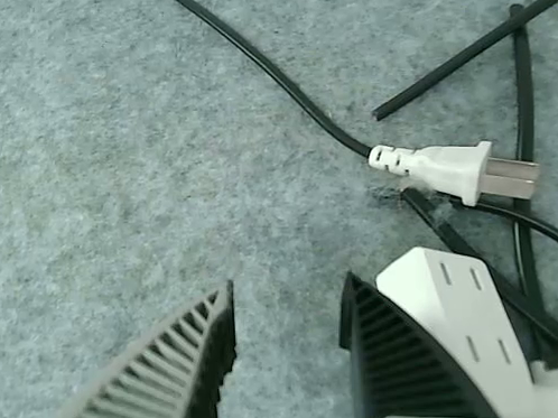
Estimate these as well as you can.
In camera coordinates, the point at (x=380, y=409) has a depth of 8.9 cm.
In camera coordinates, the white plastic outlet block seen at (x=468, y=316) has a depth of 13.6 cm.
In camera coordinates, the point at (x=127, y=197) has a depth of 20.1 cm.
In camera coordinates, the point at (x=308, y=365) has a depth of 16.6 cm.
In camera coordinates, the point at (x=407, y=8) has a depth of 20.5 cm.
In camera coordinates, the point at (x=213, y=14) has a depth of 22.2 cm.
